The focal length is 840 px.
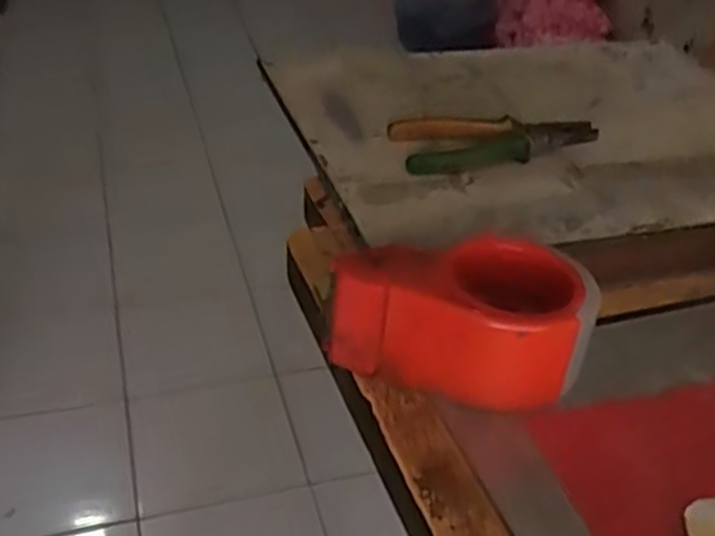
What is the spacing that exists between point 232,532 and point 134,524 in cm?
16.8

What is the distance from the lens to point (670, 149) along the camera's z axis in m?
0.727

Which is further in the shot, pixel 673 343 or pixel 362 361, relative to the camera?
pixel 673 343

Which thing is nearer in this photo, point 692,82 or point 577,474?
point 577,474

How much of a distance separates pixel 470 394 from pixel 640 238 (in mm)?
230

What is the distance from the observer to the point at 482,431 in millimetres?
435

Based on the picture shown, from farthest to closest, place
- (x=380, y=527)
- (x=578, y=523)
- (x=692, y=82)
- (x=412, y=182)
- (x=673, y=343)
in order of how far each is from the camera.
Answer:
(x=380, y=527), (x=692, y=82), (x=412, y=182), (x=673, y=343), (x=578, y=523)

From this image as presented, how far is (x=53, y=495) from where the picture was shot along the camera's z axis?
1.471 meters

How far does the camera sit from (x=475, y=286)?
17.79 inches

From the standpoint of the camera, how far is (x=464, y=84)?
0.841 meters

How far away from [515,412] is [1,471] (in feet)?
4.240

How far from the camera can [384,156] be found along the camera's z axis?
2.183 ft

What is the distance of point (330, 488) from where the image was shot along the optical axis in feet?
4.900

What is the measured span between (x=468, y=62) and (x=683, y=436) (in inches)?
20.99

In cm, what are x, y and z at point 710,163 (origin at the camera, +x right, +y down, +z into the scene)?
(30.4, -9.0, 70.7)

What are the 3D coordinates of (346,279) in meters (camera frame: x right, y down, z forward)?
(-0.006, 0.006, 0.436)

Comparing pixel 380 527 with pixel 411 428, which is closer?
pixel 411 428

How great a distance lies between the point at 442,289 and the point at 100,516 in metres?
1.189

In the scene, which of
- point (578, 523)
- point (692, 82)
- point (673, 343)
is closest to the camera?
point (578, 523)

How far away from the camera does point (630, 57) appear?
92.0 centimetres

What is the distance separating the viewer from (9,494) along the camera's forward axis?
147.3 cm

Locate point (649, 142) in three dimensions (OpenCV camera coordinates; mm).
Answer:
(260, -112, 733)

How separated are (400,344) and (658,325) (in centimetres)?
18.4
